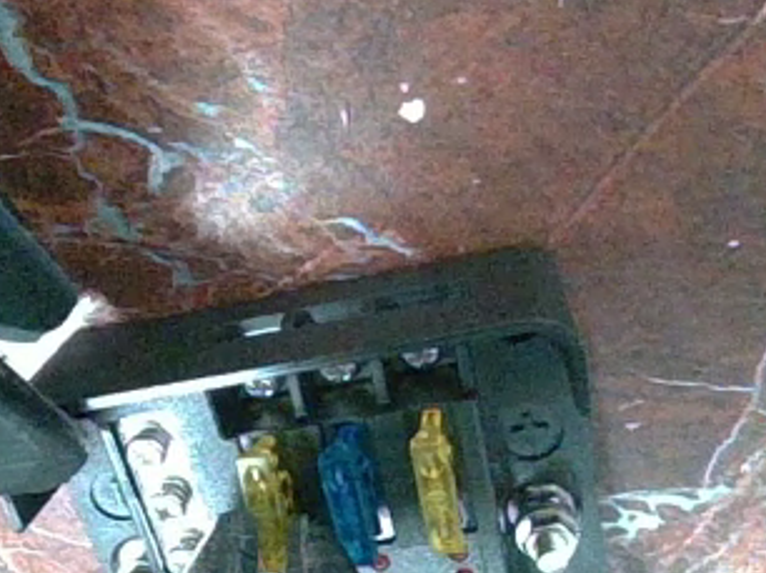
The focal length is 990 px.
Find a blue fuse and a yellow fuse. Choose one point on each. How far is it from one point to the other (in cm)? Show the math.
Blue fuse: pixel (346, 466), depth ≈ 13.9 cm
Yellow fuse: pixel (431, 446), depth ≈ 13.6 cm
Gap across the image ≈ 1.2 cm
Depth gap = 13.9 − 13.6 = 0.3 cm
Straight-line distance = √(gap across the image² + depth gap²) = √(1.2² + 0.3²) = 1.2 cm
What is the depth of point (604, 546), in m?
0.158
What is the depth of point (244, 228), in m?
0.158
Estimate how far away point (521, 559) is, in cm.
15.5
